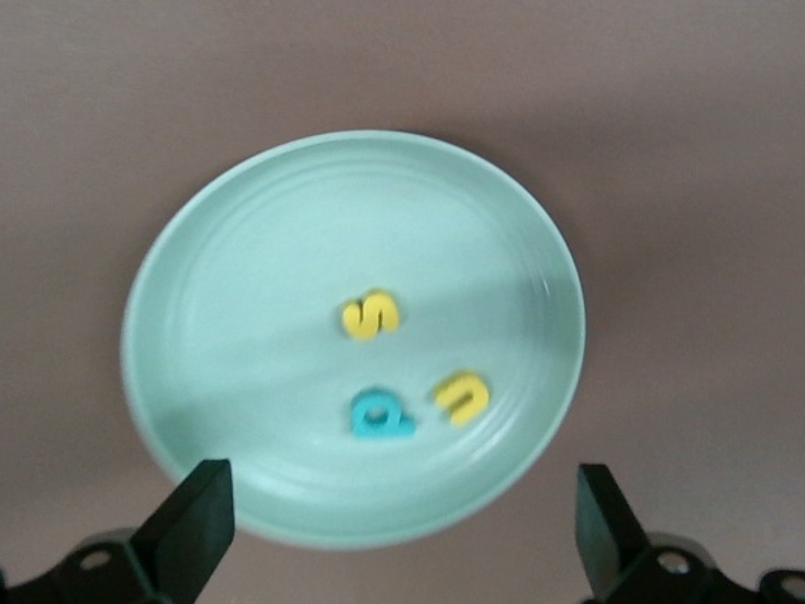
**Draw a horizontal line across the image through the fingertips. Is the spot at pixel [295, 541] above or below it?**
Below

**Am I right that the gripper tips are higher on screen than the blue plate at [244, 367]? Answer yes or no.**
No

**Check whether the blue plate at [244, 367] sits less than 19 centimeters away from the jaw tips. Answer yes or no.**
Yes

